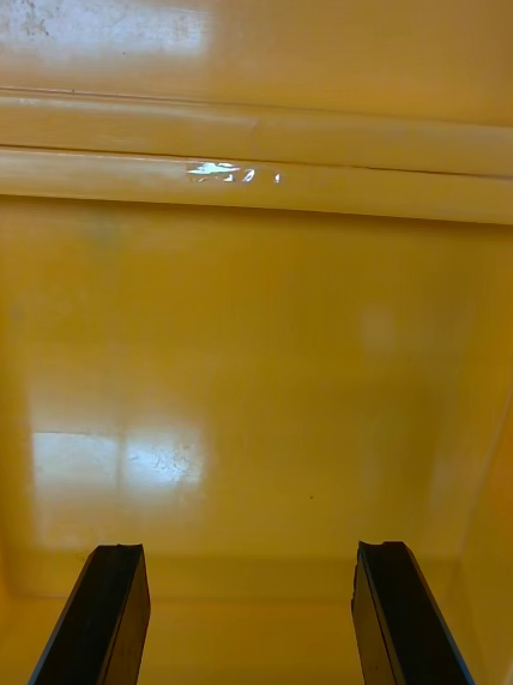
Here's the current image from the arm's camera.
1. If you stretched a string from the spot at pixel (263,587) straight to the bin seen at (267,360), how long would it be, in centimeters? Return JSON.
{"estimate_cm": 16.8}
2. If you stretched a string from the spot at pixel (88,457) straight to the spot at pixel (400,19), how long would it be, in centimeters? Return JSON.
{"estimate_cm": 26.8}
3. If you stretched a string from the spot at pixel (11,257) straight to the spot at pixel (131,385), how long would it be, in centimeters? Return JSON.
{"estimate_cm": 8.7}
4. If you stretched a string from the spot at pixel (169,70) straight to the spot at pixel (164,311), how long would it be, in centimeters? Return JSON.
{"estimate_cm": 10.9}
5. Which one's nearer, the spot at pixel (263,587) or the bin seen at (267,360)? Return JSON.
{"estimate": "bin seen at (267,360)"}
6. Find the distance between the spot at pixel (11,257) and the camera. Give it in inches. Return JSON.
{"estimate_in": 8.9}
